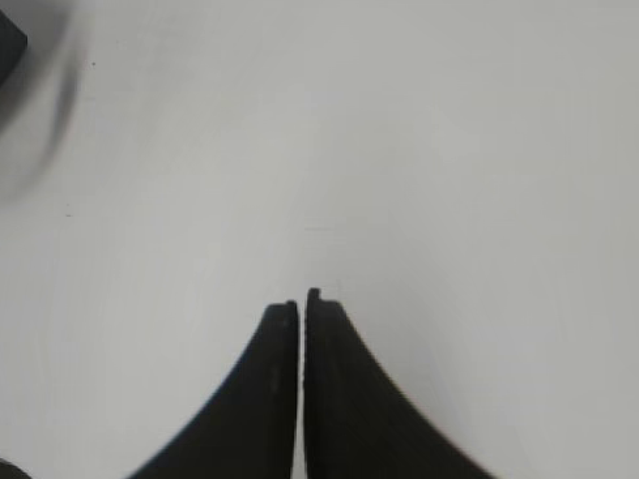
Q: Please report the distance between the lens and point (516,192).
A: 0.403 m.
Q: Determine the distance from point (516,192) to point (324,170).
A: 0.121 m.
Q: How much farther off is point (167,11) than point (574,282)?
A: 0.128 m.
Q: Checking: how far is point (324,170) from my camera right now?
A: 0.414 m.
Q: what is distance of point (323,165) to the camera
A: 0.416 m.
